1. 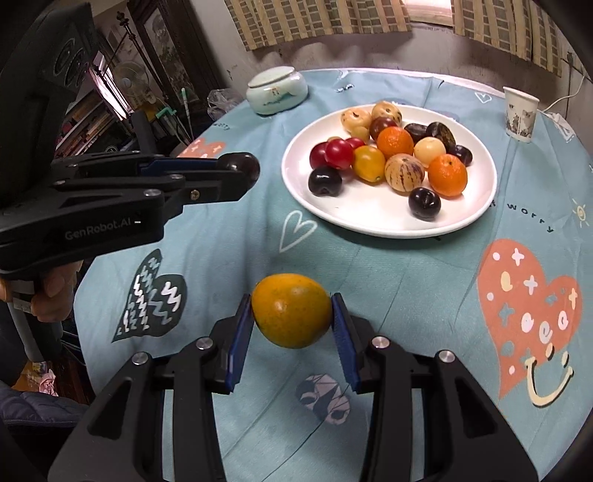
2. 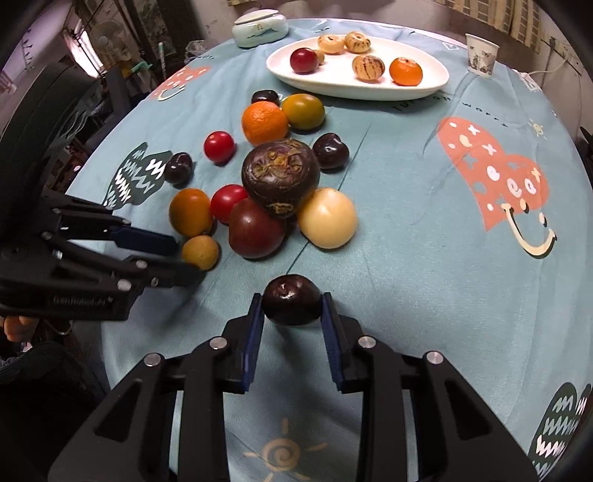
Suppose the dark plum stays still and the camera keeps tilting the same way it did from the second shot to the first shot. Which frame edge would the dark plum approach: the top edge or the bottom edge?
The top edge.
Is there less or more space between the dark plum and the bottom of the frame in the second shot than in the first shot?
Less.
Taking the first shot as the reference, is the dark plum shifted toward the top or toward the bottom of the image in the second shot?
Toward the bottom.
